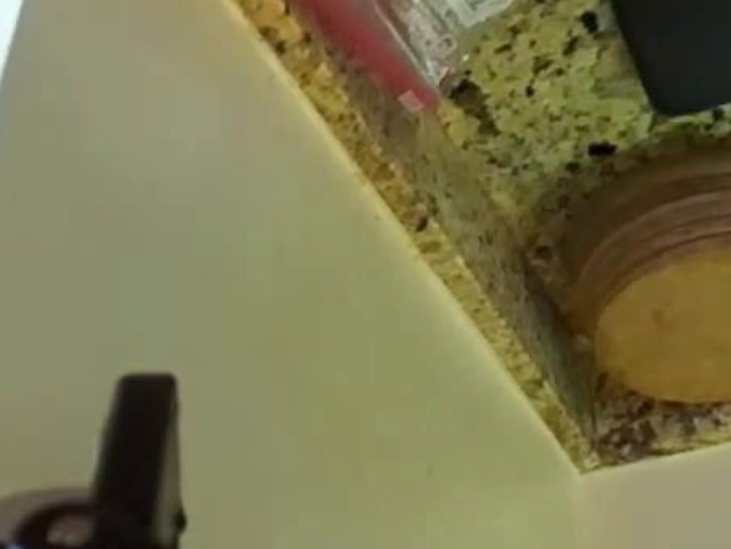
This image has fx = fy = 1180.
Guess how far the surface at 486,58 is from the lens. 719 mm
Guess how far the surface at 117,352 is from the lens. 396 mm
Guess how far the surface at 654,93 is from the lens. 716 mm
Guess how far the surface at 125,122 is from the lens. 449 mm
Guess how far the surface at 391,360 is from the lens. 632 mm
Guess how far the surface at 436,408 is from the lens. 673 mm
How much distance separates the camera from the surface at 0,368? 338 mm
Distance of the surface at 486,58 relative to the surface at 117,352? 391 mm
